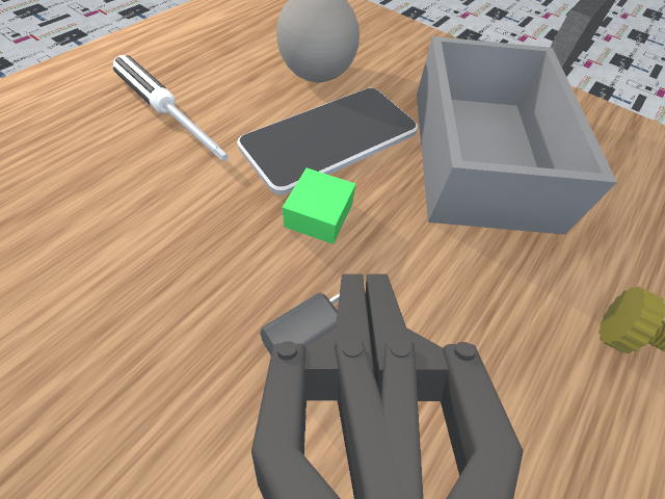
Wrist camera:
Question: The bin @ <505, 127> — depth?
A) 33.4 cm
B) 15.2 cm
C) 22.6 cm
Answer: A)

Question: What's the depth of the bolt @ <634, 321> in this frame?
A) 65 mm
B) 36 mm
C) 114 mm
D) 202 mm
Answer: D)

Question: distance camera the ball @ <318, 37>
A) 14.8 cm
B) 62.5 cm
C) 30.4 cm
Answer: C)

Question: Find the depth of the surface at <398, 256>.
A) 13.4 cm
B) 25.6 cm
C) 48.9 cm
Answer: B)

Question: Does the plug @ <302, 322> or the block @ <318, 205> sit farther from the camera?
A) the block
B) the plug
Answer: A)

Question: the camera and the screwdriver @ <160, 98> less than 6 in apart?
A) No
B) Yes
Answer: A)

